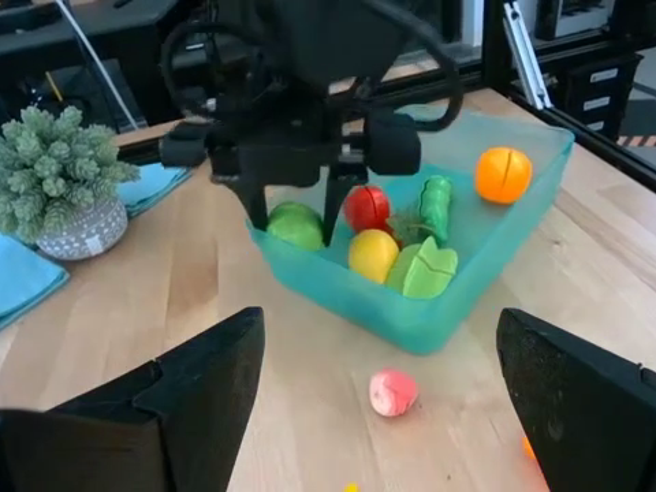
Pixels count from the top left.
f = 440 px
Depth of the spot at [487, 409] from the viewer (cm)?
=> 27.3 centimetres
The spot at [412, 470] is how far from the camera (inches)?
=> 9.9 inches
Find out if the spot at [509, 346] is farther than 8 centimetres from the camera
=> Yes
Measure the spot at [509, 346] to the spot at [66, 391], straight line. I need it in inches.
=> 14.0 inches
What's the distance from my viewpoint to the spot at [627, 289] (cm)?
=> 32.6 centimetres
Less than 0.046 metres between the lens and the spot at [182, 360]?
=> No
